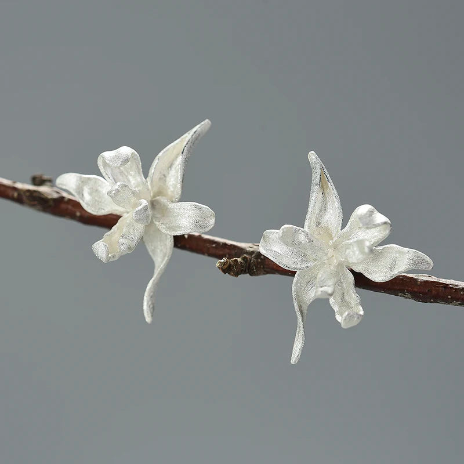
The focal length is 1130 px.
The iris flower stud earring at pixel (336, 254) and the drooping petal at pixel (160, 261) are 1.0 inches apart.
From the lens, the iris flower stud earring at pixel (336, 254) is about 5.2 inches away.
In reality, the iris flower stud earring at pixel (336, 254) is 0.8 inches wide.
The z-distance from the camera to the drooping petal at pixel (160, 261) is 5.7 inches.
